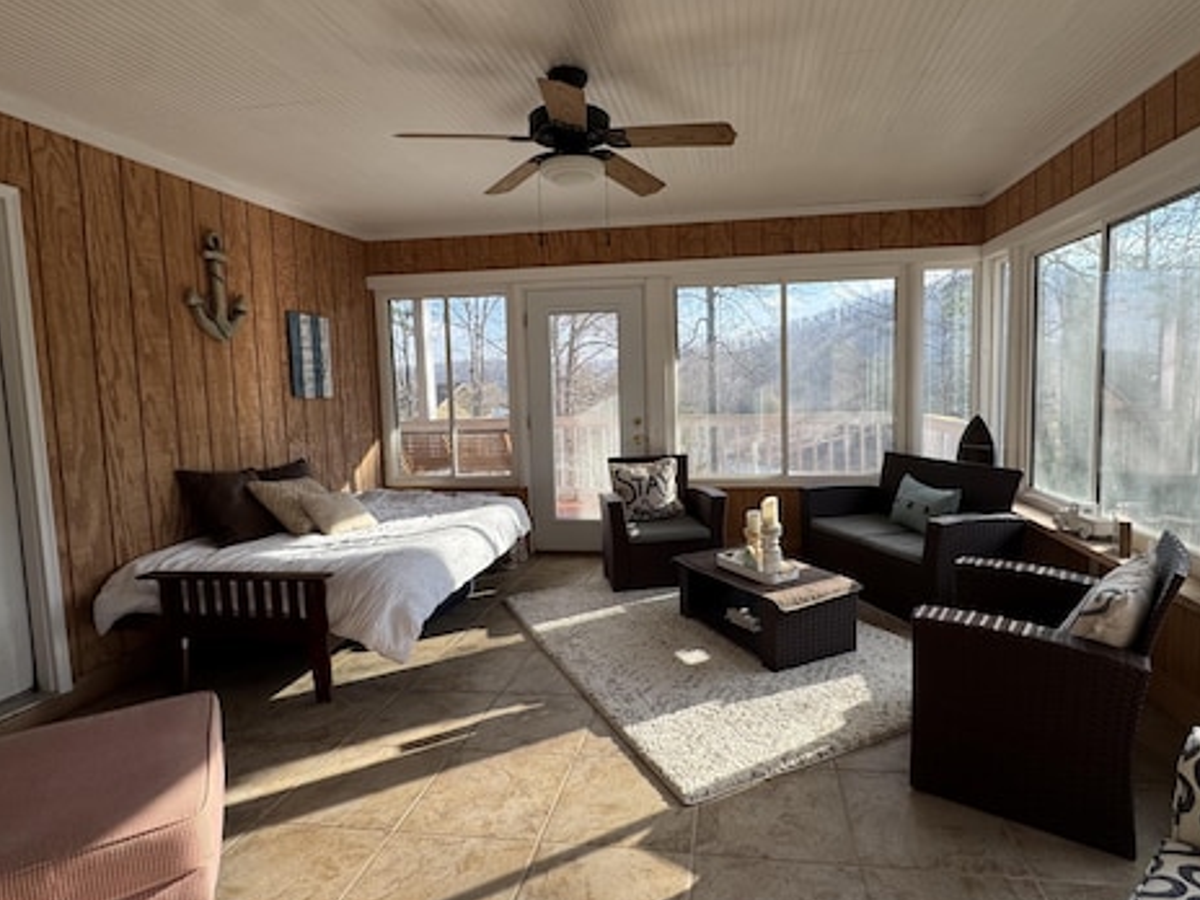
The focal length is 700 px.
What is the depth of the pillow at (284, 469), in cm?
420.7
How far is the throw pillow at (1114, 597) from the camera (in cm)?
198.0
